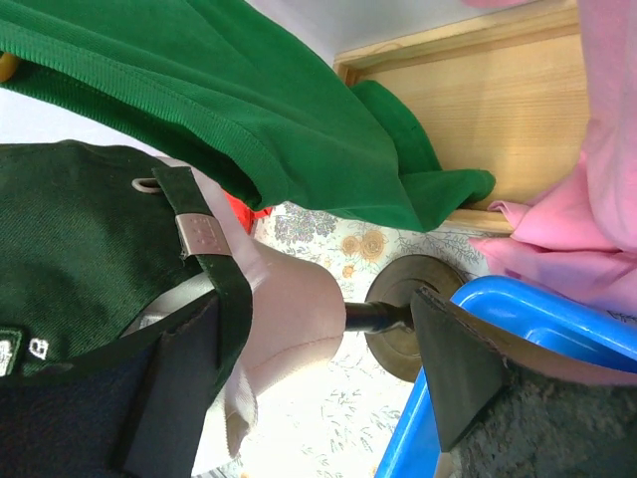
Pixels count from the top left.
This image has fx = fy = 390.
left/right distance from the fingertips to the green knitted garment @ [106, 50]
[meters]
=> 0.117 m to the left
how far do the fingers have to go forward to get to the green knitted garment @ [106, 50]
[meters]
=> 0.133 m
